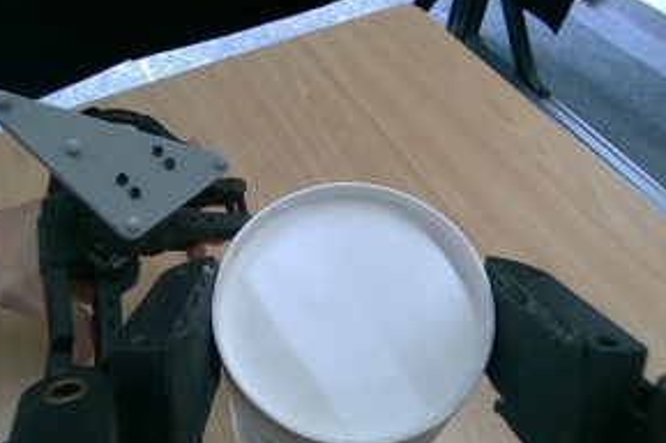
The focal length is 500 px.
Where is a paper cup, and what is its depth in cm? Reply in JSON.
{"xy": [351, 305], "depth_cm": 9.4}
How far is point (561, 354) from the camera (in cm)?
7.6
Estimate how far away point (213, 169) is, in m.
0.22
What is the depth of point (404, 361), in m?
0.09
